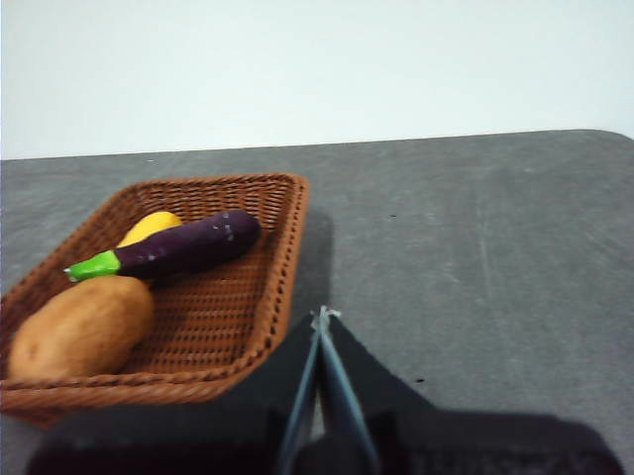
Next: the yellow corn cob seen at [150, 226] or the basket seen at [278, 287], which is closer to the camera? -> basket
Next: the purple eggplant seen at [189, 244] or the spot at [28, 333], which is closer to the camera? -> spot at [28, 333]
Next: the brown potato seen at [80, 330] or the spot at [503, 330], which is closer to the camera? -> brown potato seen at [80, 330]
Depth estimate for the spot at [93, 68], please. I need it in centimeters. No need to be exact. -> 71
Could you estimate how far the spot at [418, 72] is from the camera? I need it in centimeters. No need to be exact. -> 69
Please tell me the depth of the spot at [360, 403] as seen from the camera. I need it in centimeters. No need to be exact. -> 8
